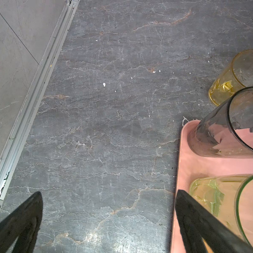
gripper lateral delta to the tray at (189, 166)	Right 16.4 cm
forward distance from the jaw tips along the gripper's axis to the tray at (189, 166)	15.2 cm
